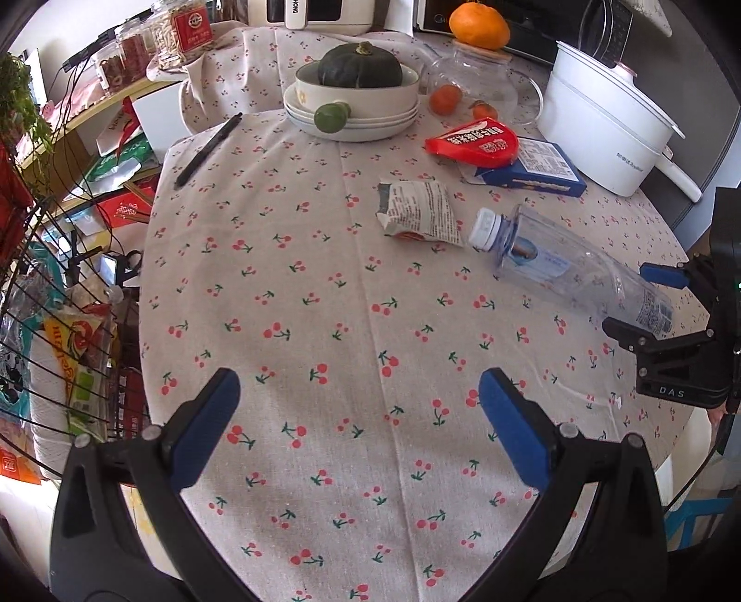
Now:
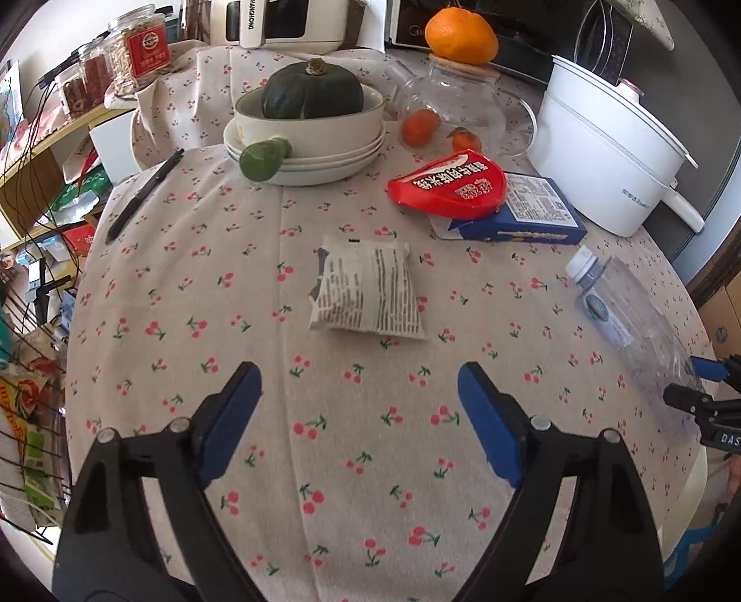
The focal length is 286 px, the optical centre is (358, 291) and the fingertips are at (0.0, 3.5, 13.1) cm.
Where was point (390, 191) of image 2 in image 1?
[428, 147]
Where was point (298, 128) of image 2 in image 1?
[355, 94]
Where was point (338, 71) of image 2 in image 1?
[382, 52]
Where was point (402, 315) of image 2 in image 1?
[446, 229]
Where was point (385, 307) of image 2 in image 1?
[435, 221]
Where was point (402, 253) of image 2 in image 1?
[443, 188]
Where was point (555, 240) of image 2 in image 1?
[559, 191]
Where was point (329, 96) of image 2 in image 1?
[377, 71]
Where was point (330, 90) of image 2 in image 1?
[378, 67]
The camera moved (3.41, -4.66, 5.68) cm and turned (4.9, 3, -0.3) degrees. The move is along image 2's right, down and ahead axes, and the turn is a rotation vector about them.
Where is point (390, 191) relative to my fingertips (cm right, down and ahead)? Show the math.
In image 1: (428, 147)
Lens distortion: too large to triangulate
Depth ≈ 22.4 cm
Right of the camera ≈ 2.6 cm
Down from the camera ≈ -8.2 cm
From the fingertips = (right, down, depth) − fingertips = (2.6, -8.2, 22.4) − (0.0, 3.5, 13.1) = (2.6, -11.7, 9.3) cm
Between the fingers? no
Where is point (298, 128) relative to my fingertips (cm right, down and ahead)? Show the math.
In image 1: (355, 94)
Lens distortion: too large to triangulate
Depth ≈ 19.6 cm
Right of the camera ≈ -4.8 cm
Down from the camera ≈ -13.0 cm
From the fingertips = (right, down, depth) − fingertips = (-4.8, -13.0, 19.6) − (0.0, 3.5, 13.1) = (-4.8, -16.5, 6.5) cm
Between the fingers? no
